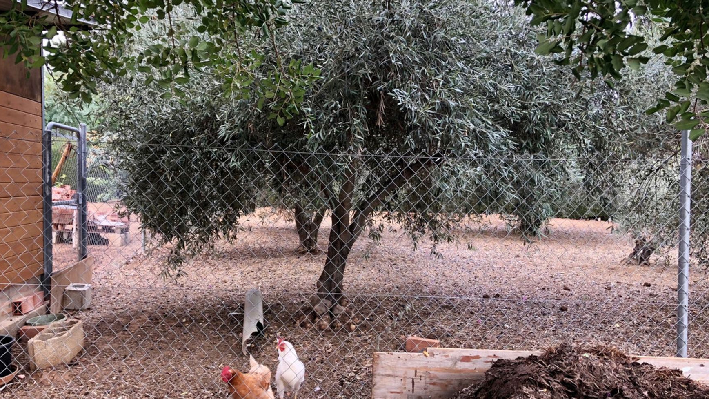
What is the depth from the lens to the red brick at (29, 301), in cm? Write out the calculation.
Edge pixels: (11, 309), (43, 298)
Actual size across the view ≈ 37.7 cm
Size in pixels = √((43 − 11)² + (309 − 298)²) = 34 px
Focal length ≈ 510 px
Depth = focal length × actual size ÷ size in pixels = 510 × 37.7 ÷ 34 = 565.5 cm
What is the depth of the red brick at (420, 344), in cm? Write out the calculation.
Edge pixels: (404, 344), (440, 344)
Actual size across the view ≈ 25.4 cm
Size in pixels = 440 − 404 = 36 px
Depth = focal length × actual size ÷ size in pixels = 510 × 25.4 ÷ 36 = 359.8 cm
